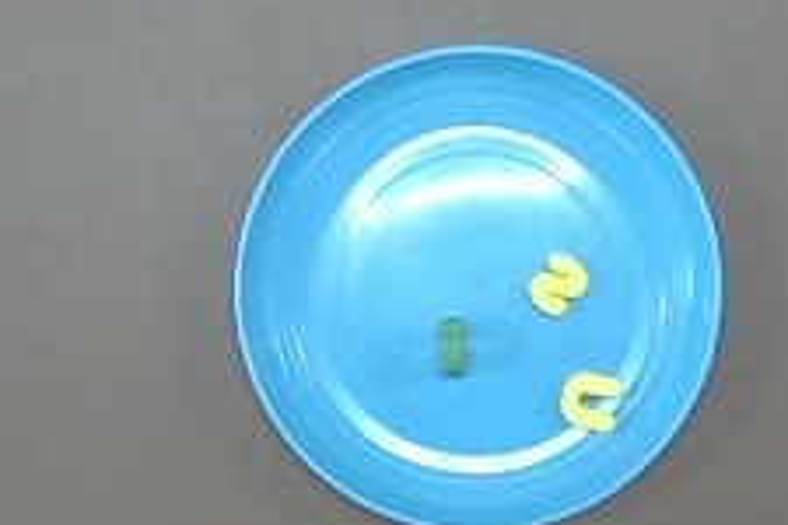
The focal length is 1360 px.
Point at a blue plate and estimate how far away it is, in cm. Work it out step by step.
Position in the image: (478, 271)
Endpoints: (236, 290), (719, 290)
Span in the image = 719 - 236 = 483 px
Physical span ≈ 19.7 cm
Depth = focal length × physical span / span in the image = 1360 × 19.7 / 483 = 55.5 cm
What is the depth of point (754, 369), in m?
0.584
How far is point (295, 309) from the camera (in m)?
0.564
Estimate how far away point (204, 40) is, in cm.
56.3
